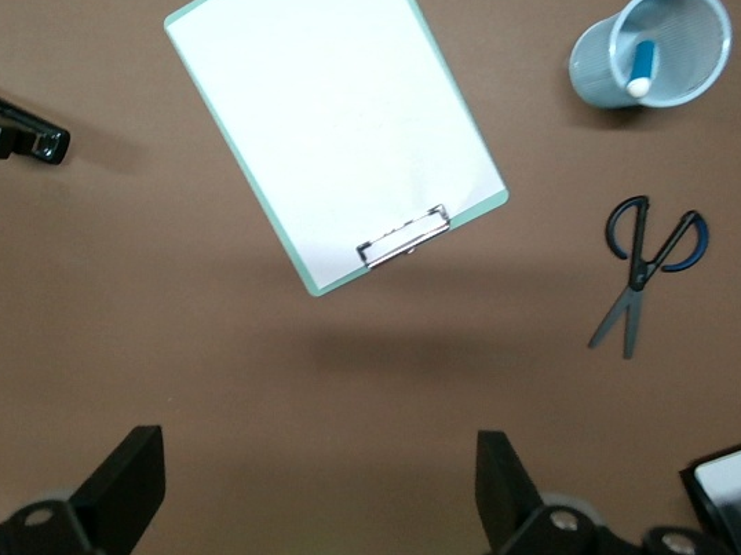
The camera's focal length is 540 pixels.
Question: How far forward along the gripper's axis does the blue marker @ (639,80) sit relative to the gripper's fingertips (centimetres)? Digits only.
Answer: 24.1

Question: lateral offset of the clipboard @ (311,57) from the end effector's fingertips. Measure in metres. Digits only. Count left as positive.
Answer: 0.031

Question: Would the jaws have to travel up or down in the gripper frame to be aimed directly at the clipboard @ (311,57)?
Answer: up

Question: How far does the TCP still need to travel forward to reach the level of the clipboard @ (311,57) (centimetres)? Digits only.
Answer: 37.1

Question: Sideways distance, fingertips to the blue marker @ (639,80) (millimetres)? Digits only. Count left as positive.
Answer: -218

